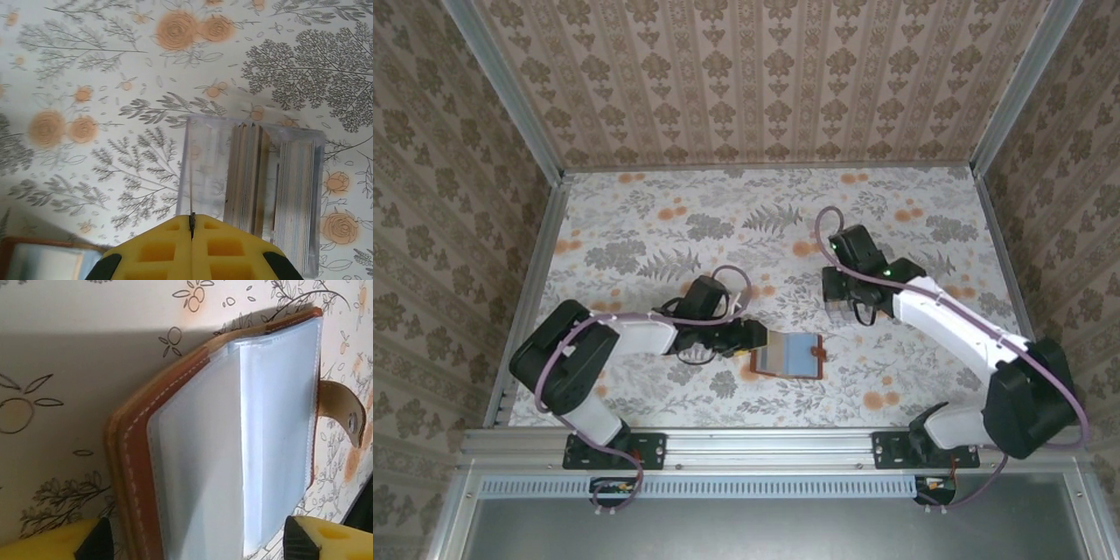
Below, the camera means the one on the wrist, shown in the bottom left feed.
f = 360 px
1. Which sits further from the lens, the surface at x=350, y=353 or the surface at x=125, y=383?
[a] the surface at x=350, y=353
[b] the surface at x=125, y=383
a
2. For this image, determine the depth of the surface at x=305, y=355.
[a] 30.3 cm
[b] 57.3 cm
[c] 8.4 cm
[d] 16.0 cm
d
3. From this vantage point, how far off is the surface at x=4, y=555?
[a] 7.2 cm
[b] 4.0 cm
a
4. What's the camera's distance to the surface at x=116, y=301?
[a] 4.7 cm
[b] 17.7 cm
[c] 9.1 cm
c
